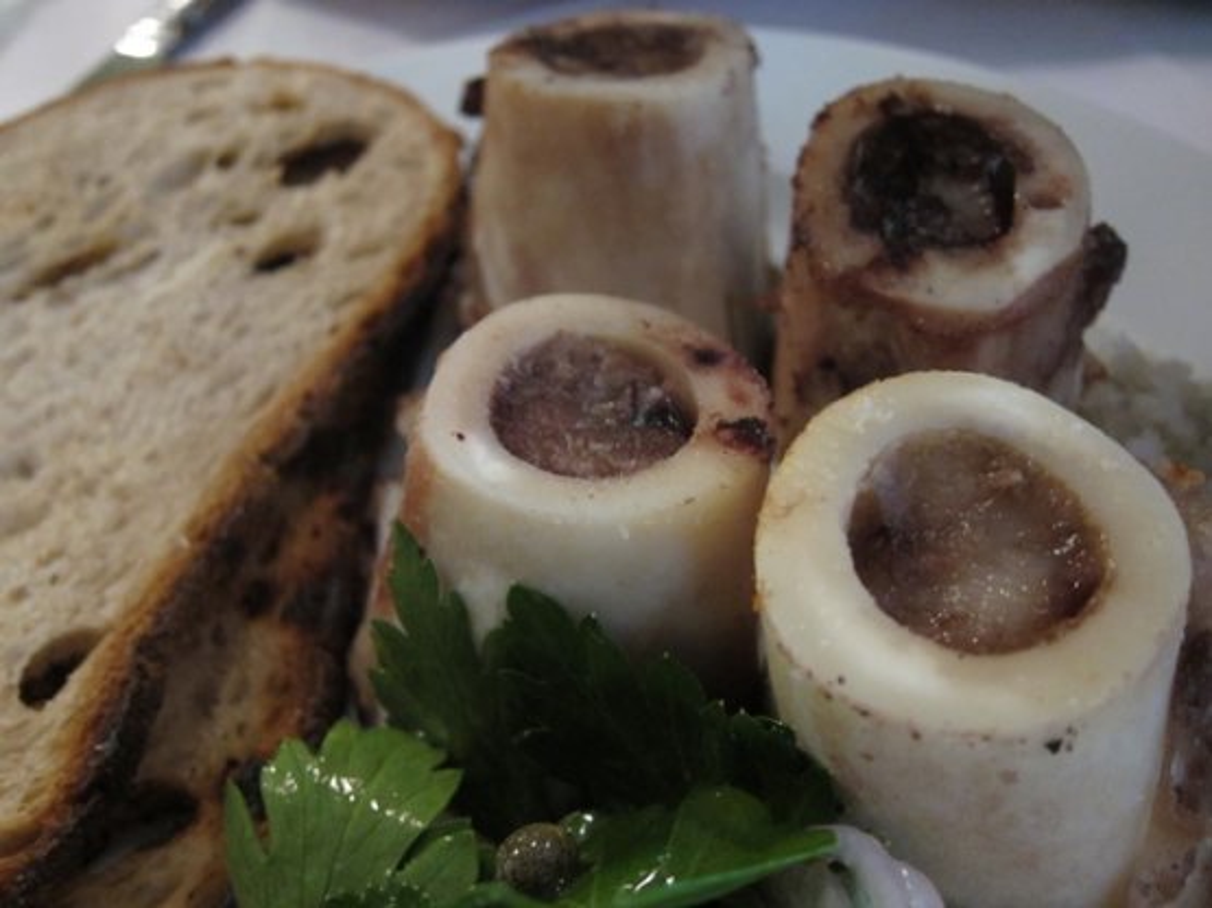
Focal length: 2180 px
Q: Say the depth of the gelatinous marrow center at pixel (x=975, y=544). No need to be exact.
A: 23 cm.
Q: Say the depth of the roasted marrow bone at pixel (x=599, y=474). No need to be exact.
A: 25 cm.
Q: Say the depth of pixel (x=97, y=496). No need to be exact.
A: 31 cm.
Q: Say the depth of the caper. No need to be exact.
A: 23 cm.
